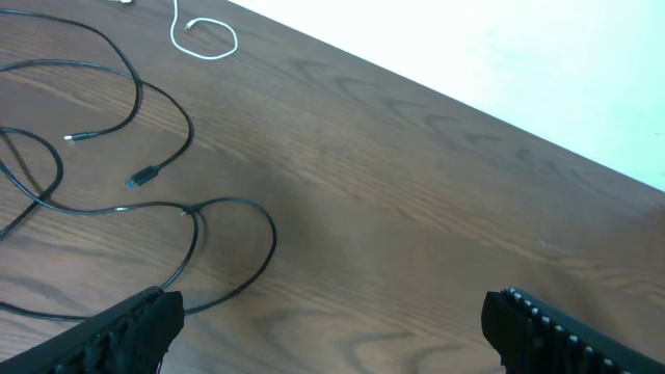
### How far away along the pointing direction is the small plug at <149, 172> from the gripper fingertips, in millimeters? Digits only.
338

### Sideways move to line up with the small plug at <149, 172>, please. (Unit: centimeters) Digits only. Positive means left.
+24.7

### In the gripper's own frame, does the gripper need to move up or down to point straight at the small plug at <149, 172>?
down

